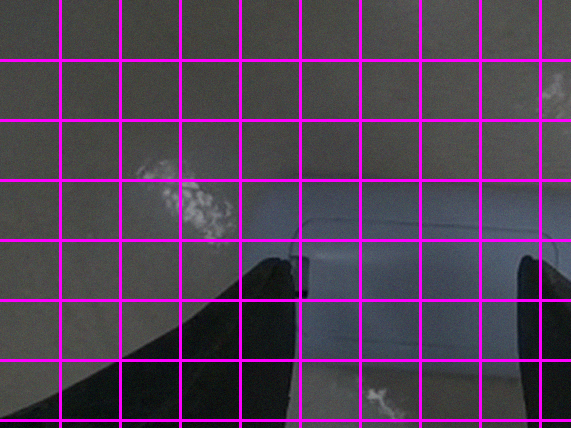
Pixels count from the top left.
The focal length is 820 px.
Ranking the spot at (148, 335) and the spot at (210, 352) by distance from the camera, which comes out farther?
the spot at (148, 335)
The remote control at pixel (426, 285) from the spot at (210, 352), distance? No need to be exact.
9 centimetres
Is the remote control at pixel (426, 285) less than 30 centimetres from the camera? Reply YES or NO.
YES
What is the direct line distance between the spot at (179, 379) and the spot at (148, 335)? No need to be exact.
13 centimetres
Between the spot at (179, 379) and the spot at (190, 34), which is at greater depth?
the spot at (190, 34)
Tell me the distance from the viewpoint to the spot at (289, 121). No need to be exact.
21 centimetres
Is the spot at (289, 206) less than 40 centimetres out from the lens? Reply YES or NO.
YES
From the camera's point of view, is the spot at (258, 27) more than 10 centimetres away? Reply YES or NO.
YES
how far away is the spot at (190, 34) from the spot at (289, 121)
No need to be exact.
3 centimetres
